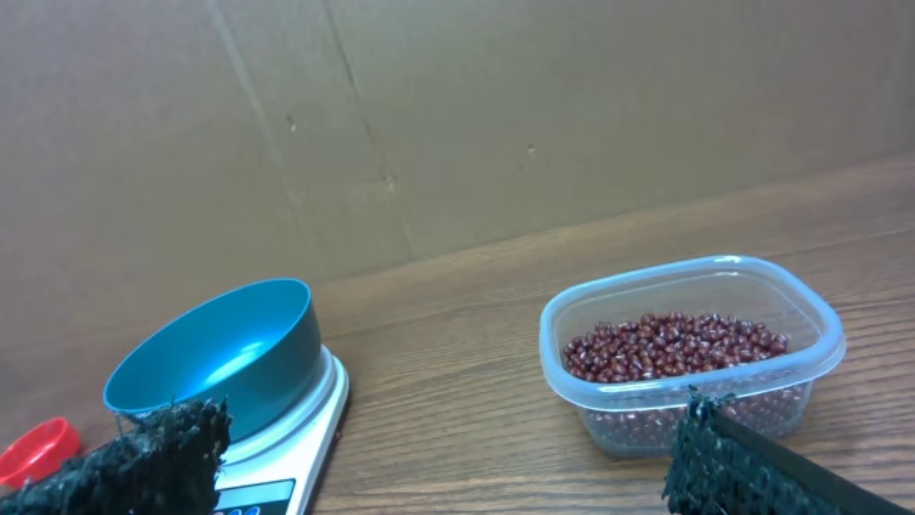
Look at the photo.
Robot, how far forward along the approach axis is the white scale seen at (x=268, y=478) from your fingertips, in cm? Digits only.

16.1

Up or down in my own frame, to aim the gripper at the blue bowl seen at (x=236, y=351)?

down

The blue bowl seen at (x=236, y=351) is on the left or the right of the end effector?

left

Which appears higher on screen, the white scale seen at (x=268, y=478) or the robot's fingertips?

the robot's fingertips

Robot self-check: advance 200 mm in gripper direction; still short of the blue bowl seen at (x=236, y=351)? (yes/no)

yes

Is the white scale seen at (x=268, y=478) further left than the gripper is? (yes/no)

yes

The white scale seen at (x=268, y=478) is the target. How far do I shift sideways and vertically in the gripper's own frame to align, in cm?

left: 13.4 / down: 21.1

